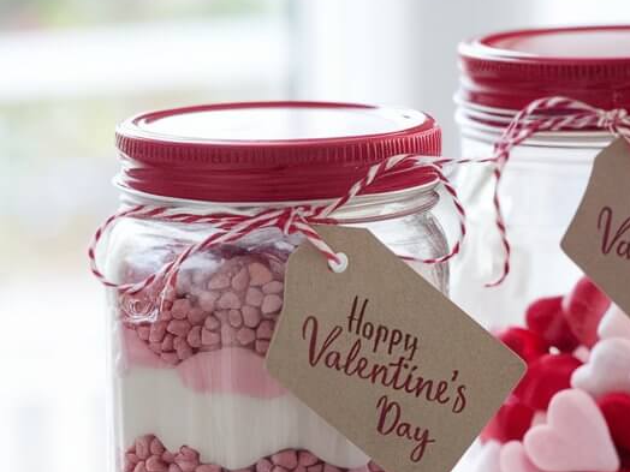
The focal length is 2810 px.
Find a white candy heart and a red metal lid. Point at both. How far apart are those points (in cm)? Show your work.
White candy heart: pixel (619, 369), depth ~ 82.4 cm
Red metal lid: pixel (271, 149), depth ~ 75.0 cm
Difference in the image plane ~ 11.0 cm
Depth difference = 82.4 - 75.0 = 7.4 cm
Total distance = sqrt(difference in the image plane**2 + depth difference**2) = sqrt(11.0**2 + 7.4**2) = 13.3 cm
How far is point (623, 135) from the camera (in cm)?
81.4
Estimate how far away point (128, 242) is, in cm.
77.7
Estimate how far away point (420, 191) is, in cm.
78.5
